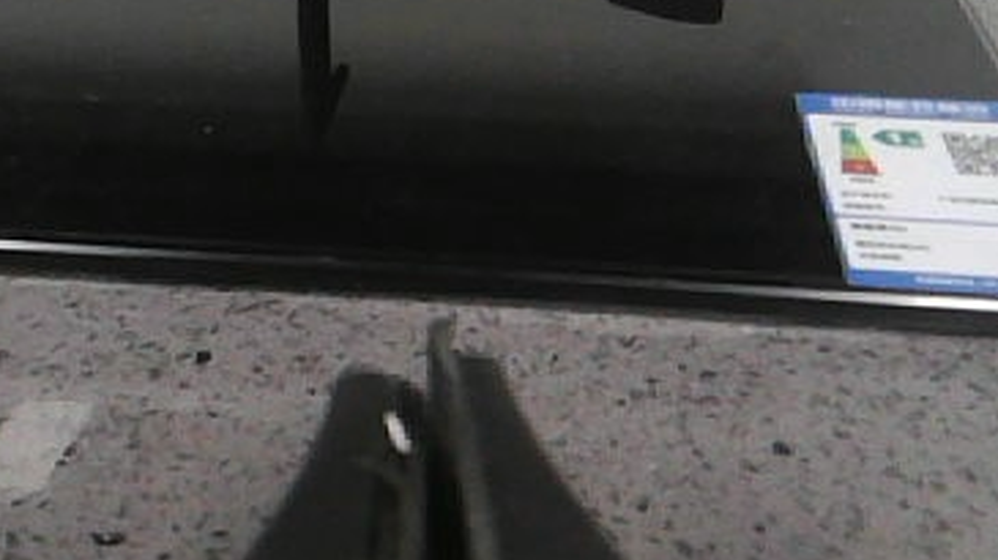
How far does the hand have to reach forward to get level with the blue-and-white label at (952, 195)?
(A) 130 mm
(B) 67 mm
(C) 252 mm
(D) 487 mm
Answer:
(A)
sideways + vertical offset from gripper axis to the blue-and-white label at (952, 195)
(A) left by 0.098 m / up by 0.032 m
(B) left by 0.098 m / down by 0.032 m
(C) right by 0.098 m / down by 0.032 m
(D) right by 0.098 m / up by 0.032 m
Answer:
(C)
